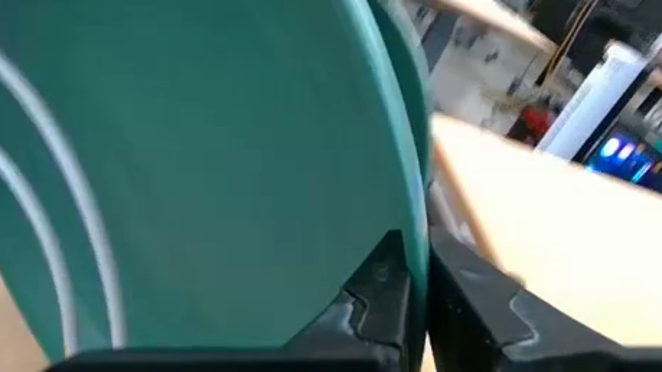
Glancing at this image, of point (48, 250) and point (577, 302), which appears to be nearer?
point (48, 250)

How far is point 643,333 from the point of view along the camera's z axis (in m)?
0.556

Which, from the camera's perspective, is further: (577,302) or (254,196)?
(577,302)

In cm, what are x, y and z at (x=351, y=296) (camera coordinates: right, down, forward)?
(0.3, 1.7, 7.3)

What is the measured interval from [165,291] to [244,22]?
0.318ft

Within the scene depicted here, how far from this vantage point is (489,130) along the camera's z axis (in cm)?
317.9

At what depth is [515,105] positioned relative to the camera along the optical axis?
12.582 feet

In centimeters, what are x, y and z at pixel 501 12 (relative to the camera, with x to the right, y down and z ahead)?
(78.9, -80.5, 208.8)

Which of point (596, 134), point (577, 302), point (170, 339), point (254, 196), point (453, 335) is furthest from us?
point (596, 134)

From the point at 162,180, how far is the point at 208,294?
4.0cm

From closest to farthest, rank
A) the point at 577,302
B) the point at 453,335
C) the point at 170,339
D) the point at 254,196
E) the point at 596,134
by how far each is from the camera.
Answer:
1. the point at 453,335
2. the point at 254,196
3. the point at 170,339
4. the point at 577,302
5. the point at 596,134

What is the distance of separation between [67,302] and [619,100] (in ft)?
5.923

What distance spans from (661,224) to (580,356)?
109.8cm

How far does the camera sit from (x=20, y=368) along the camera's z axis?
0.278 metres

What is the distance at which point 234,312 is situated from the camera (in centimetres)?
15.2

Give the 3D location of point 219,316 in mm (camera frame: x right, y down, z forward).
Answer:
(-36, 42, 155)

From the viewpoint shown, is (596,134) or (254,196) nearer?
(254,196)

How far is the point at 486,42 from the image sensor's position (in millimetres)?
4806

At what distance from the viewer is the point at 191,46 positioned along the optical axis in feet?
0.423

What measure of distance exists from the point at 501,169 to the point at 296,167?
750mm

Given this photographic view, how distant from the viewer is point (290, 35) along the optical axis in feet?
0.365

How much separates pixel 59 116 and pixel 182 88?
0.183 ft

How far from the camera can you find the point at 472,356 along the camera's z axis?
6.7 cm
